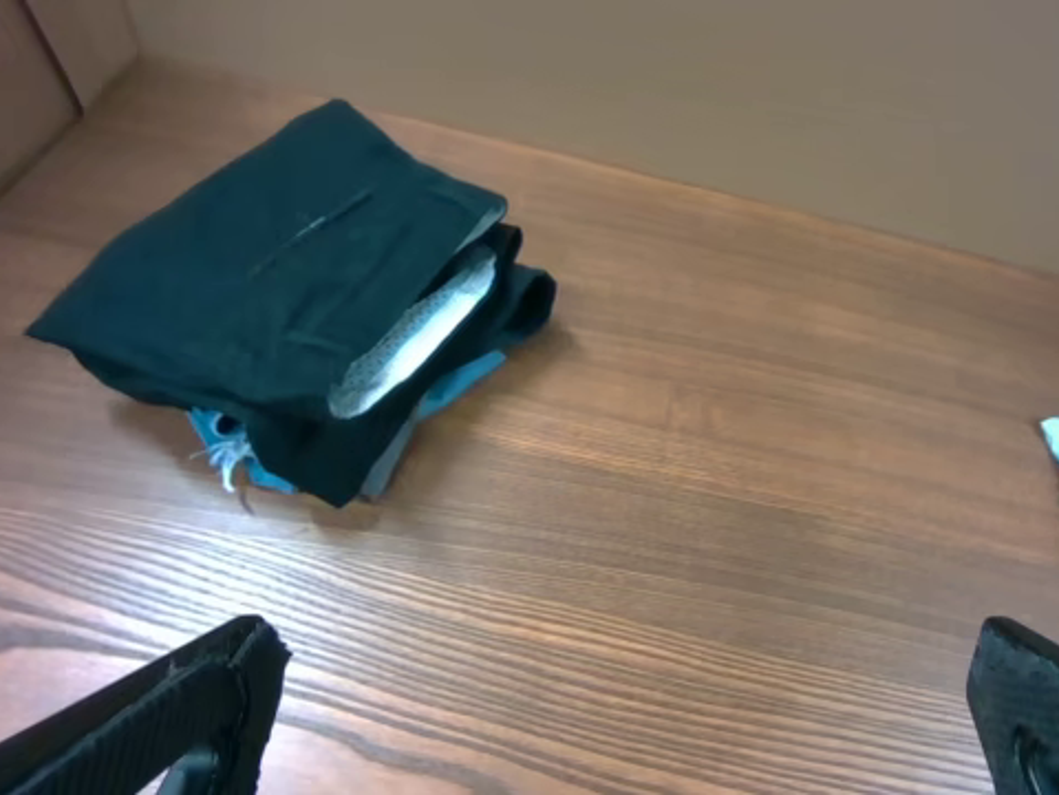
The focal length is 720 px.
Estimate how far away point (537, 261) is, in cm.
70.5
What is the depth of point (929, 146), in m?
0.73
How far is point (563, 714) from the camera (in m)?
0.49
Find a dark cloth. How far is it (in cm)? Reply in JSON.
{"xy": [219, 316], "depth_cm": 45.9}
